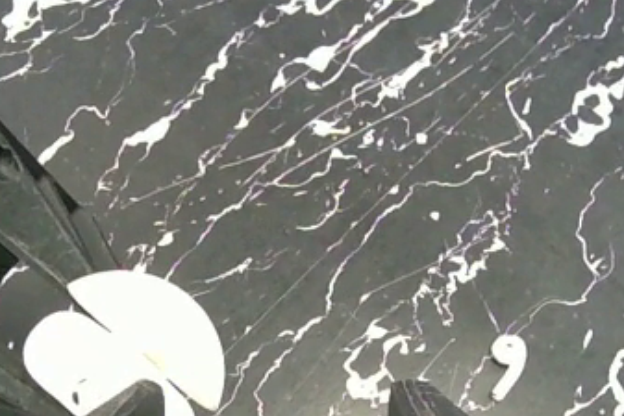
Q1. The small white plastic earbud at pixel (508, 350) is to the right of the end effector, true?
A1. Yes

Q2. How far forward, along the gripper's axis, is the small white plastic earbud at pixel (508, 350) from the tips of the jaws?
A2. 134 mm

